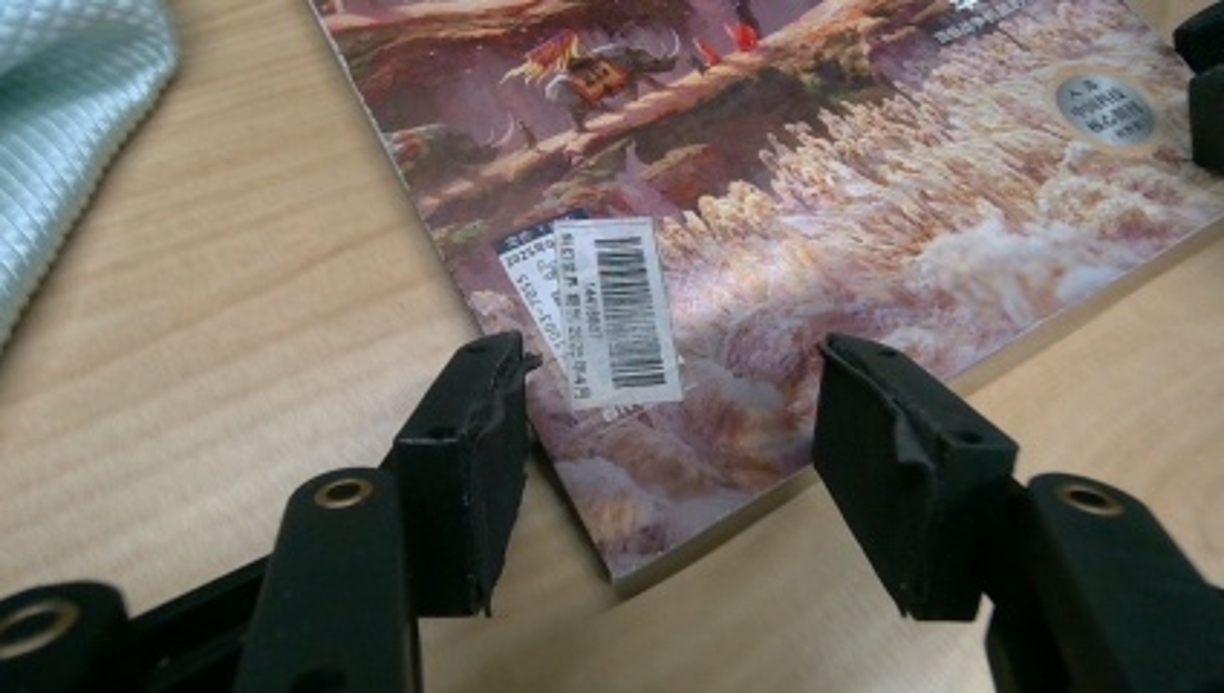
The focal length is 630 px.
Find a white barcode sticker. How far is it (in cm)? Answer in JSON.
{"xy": [622, 368], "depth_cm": 9.8}
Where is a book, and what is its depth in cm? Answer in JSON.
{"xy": [720, 180], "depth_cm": 12.2}
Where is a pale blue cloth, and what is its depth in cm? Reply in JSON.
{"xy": [88, 50], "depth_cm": 13.1}
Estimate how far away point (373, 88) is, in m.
0.131
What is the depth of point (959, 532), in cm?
6.8
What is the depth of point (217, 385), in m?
0.110
